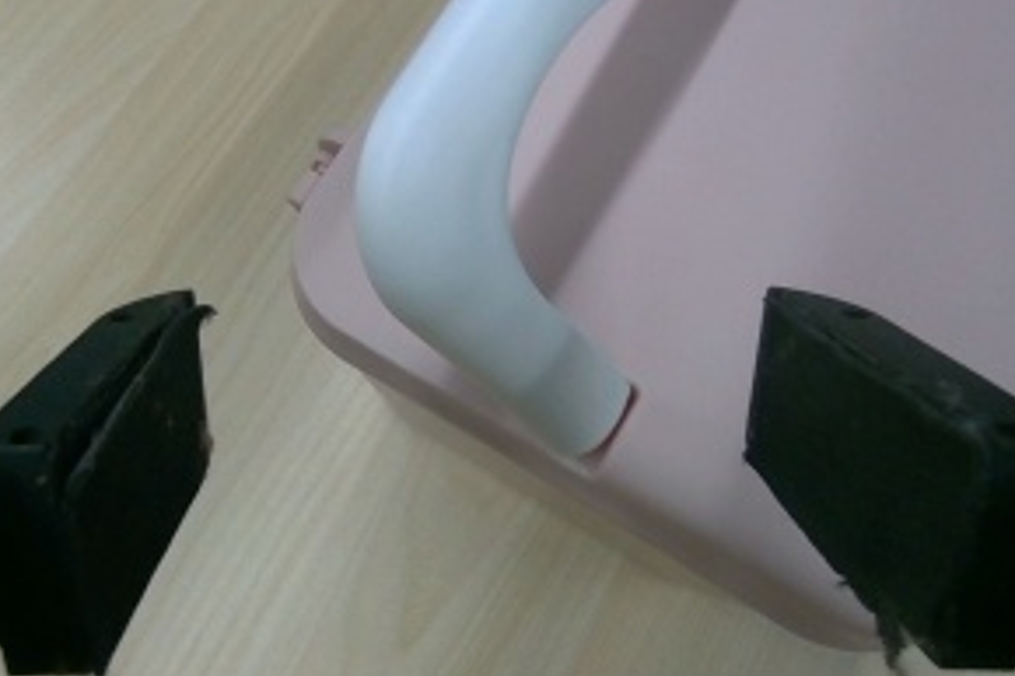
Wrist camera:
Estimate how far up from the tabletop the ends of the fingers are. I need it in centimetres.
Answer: About 18.9 centimetres.
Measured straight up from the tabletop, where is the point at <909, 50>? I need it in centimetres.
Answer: About 15.1 centimetres.
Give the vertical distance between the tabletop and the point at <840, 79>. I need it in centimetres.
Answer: About 15.2 centimetres.
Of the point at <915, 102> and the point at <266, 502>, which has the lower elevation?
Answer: The point at <266, 502>.
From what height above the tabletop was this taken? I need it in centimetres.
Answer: About 29.9 centimetres.
